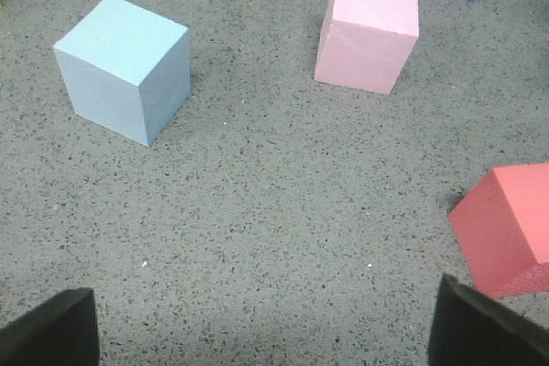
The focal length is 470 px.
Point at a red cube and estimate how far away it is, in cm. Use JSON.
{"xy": [521, 230], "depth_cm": 26.0}
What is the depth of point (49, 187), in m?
0.304
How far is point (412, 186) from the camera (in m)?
0.337
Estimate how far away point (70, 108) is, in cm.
33.7
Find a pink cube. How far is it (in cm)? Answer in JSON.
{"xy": [368, 43], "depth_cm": 33.9}
